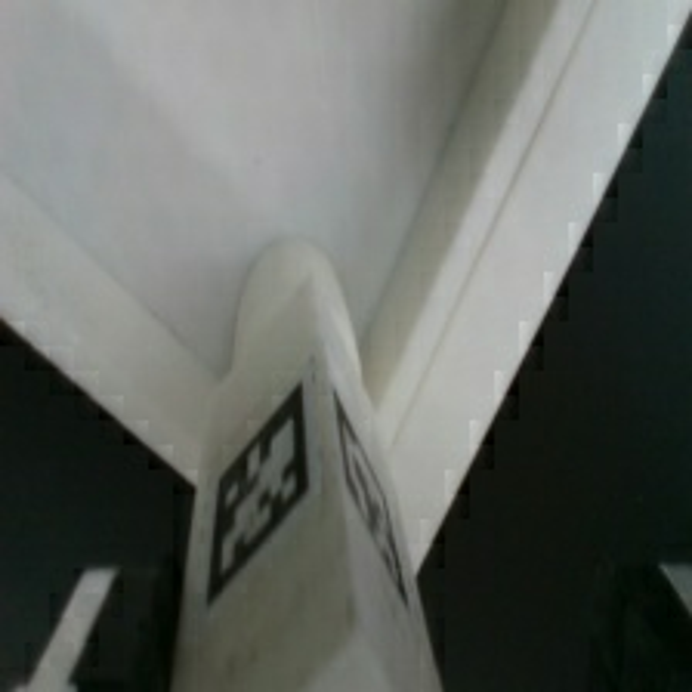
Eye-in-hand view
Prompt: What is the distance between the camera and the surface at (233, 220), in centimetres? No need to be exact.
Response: Maybe 14 centimetres.

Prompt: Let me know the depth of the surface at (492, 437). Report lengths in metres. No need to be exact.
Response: It's about 0.17 metres away.

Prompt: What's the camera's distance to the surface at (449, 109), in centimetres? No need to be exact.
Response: Somewhere near 14 centimetres.

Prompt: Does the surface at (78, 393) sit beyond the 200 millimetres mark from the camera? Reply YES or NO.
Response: NO

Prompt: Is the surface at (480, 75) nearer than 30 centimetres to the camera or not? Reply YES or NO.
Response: YES

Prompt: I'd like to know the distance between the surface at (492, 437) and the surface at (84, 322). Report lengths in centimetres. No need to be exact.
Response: My estimate is 12 centimetres.

